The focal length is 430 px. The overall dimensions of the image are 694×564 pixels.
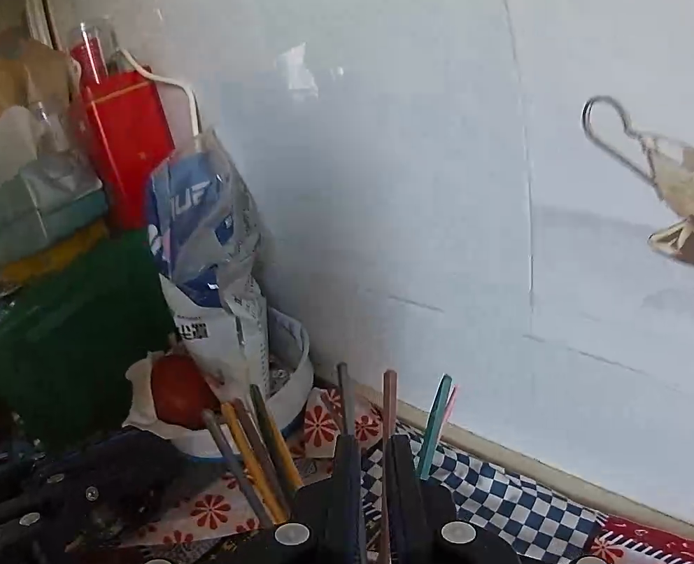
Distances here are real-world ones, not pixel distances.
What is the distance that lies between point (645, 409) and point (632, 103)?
0.620 feet

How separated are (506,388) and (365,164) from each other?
0.200m

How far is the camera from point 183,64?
15.64 inches

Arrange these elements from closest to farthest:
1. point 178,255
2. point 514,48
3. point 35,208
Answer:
point 514,48
point 178,255
point 35,208

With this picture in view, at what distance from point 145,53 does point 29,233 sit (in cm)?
25.5

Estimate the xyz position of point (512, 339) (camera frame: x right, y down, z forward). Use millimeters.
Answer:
(116, 38, 286)

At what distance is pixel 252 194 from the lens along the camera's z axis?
0.428 meters

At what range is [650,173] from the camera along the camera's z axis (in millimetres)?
168

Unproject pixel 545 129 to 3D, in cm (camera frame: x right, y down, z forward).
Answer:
(10.1, -8.3, 20.0)

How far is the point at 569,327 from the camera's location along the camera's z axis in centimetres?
24.6

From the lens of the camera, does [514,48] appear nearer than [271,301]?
Yes

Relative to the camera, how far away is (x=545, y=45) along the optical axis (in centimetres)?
17.5

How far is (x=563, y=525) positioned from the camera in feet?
0.973

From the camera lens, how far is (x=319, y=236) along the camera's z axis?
15.26 inches

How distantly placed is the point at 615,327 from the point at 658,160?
10.5 cm

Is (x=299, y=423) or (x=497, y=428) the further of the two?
(x=299, y=423)

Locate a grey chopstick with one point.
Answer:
[348, 397]

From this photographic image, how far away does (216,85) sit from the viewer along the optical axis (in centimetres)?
37.7

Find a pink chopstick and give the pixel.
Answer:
[387,411]
